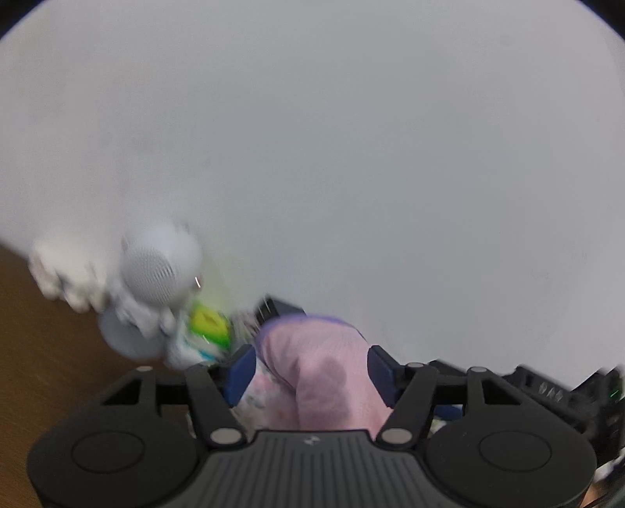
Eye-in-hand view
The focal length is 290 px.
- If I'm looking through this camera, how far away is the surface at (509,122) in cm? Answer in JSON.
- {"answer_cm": 32.1}
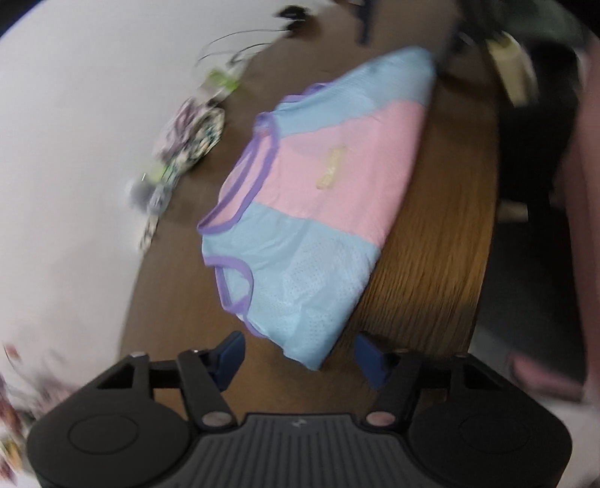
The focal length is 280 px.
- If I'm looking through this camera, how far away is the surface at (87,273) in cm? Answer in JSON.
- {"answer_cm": 64.0}
